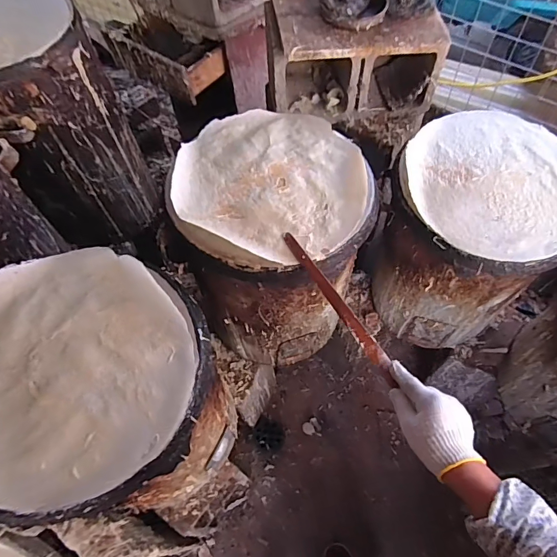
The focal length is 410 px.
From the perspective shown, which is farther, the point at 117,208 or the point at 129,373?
the point at 117,208

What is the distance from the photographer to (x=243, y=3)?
1250 millimetres

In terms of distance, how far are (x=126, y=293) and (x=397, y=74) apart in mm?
827

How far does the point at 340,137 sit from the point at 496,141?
316 mm

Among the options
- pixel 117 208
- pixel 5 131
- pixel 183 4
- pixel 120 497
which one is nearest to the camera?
pixel 120 497

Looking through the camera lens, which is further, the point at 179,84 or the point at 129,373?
the point at 179,84

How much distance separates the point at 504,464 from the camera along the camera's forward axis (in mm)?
1142

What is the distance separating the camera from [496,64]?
4.045ft

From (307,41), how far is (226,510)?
125.9 cm

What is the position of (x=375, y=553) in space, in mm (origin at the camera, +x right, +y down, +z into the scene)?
(300, 845, 1143)

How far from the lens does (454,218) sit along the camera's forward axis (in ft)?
2.390

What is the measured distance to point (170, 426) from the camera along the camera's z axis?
1.784 ft

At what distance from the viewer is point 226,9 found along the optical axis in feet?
4.035

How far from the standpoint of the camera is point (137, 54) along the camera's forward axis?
129.4 cm

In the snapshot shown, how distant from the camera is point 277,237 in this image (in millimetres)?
694

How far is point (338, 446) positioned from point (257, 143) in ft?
3.304

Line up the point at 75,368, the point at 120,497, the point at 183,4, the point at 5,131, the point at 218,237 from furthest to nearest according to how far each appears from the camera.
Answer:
1. the point at 183,4
2. the point at 5,131
3. the point at 218,237
4. the point at 75,368
5. the point at 120,497

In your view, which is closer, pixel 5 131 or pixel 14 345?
pixel 14 345

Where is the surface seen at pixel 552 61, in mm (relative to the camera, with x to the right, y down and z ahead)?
(808, -628, 1176)

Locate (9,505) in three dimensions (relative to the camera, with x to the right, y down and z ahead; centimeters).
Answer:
(-32.2, 27.8, 50.5)

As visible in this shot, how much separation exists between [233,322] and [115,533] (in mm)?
431

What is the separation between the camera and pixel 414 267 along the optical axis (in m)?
0.852

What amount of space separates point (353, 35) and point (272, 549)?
136.3 cm
